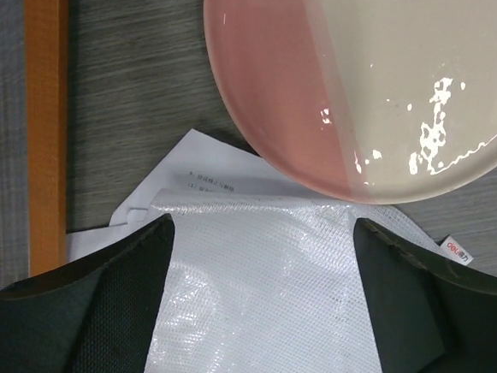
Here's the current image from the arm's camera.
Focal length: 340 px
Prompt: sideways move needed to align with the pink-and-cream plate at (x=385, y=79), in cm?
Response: 7.1 centimeters right

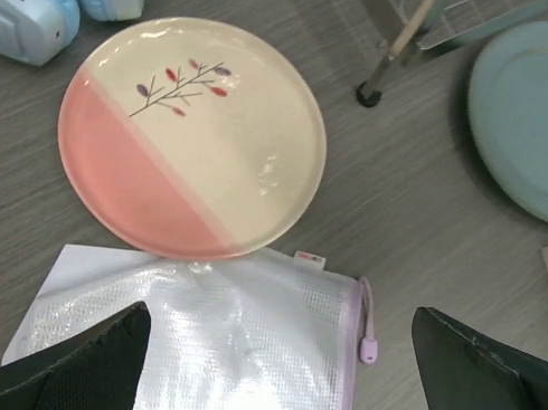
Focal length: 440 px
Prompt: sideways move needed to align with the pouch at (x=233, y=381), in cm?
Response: 4.4 centimeters left

